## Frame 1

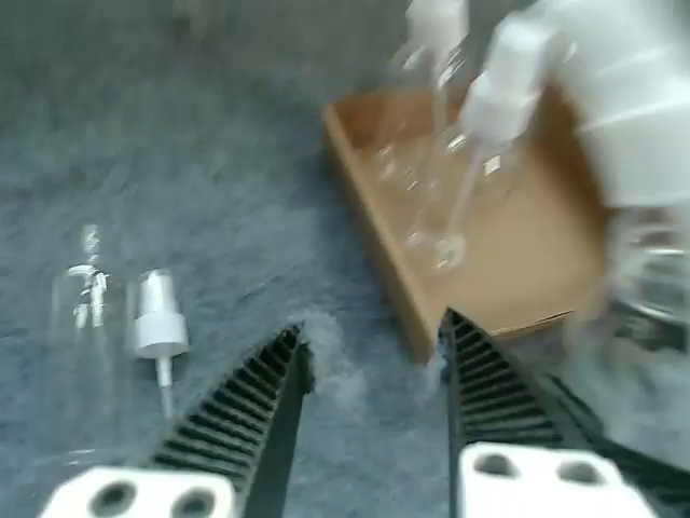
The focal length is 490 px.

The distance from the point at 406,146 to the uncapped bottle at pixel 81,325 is two hundred sixteen millimetres.
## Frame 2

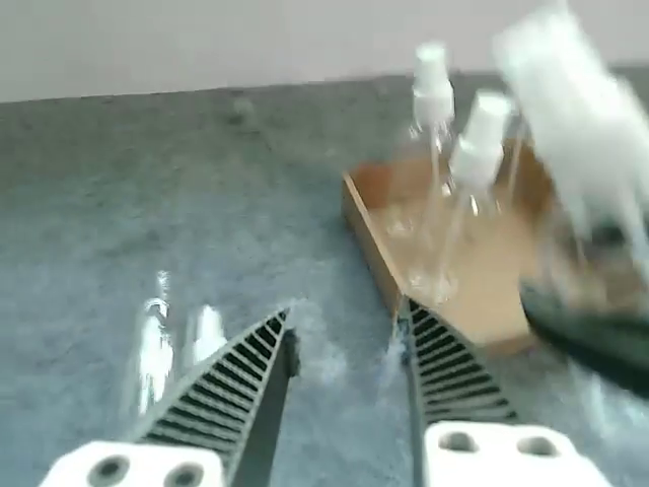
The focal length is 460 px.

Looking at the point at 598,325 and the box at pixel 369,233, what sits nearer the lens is the point at 598,325.
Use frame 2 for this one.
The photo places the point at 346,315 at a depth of three hundred eight millimetres.
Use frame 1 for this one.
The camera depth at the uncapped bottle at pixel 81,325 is two hundred fifty-four millimetres.
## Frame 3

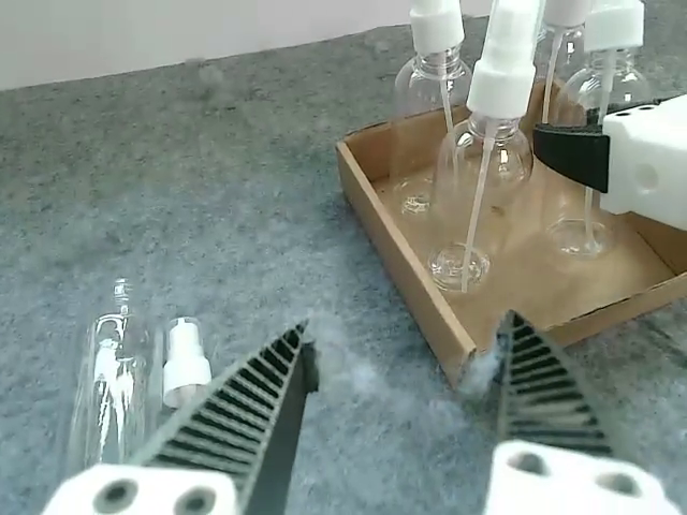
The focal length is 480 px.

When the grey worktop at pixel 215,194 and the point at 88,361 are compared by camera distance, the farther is the grey worktop at pixel 215,194.
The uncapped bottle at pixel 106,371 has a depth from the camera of two hundred forty-eight millimetres.
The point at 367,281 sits two hundred seventy-five millimetres from the camera.
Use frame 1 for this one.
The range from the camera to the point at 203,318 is two hundred fifty-nine millimetres.
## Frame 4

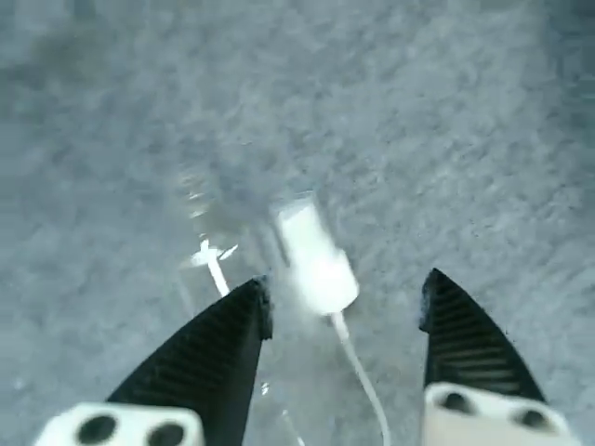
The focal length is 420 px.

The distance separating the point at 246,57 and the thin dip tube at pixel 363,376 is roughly one hundred thirty-seven millimetres.
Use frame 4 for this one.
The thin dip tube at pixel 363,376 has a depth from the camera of one hundred eighty-three millimetres.
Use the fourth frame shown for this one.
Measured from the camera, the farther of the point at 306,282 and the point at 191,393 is the point at 306,282.
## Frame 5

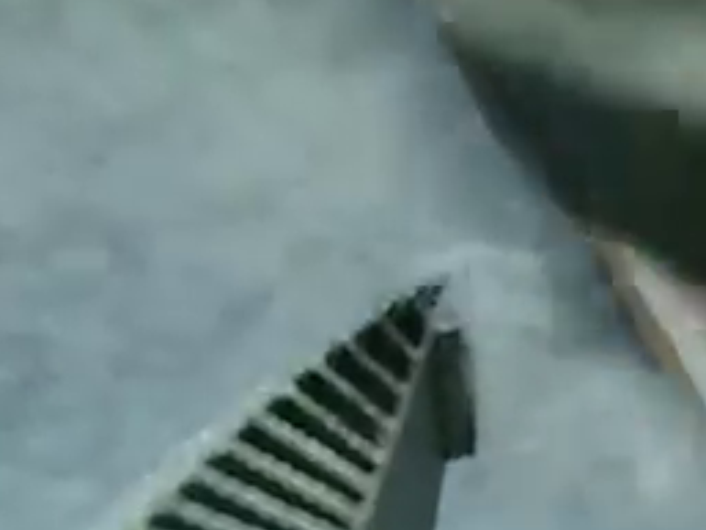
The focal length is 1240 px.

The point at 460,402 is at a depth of one hundred twenty-six millimetres.
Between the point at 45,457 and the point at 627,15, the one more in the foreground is the point at 627,15.
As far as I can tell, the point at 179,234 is two hundred eighty-two millimetres from the camera.
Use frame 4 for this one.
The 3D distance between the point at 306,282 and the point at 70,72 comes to one hundred seven millimetres.
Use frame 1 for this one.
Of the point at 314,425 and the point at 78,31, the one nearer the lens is the point at 314,425.
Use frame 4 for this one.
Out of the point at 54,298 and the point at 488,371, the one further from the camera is the point at 54,298.
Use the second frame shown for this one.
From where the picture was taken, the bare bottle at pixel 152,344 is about two hundred ninety-six millimetres away.
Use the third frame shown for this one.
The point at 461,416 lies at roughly two hundred twenty-seven millimetres from the camera.
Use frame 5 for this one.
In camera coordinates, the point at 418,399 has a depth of one hundred seventeen millimetres.
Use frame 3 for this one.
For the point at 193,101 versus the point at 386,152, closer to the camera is the point at 386,152.
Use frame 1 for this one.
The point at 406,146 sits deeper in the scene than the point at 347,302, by forty-eight millimetres.
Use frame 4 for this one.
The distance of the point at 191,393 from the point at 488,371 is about sixty-one millimetres.
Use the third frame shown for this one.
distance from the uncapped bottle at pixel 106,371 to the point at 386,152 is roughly two hundred two millimetres
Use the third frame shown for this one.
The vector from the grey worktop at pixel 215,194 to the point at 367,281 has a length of one hundred twenty-three millimetres.
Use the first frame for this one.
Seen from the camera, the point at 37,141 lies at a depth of three hundred four millimetres.
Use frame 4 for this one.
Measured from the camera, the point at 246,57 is one hundred thirty-seven millimetres away.
